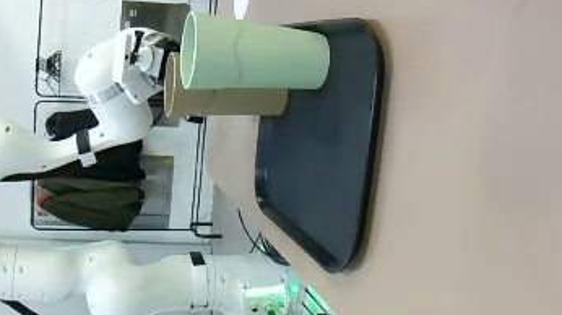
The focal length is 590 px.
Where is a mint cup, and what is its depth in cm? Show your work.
Position in the image: (226, 52)
Edges: (255, 23), (255, 86)
Apparent span = 86 - 23 = 63 px
Physical span ≈ 6.9 cm
Depth = focal length * physical span / apparent span = 590 * 6.9 / 63 = 64.6 cm
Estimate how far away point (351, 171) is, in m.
0.58
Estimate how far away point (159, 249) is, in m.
4.63
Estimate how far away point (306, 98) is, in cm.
70.8
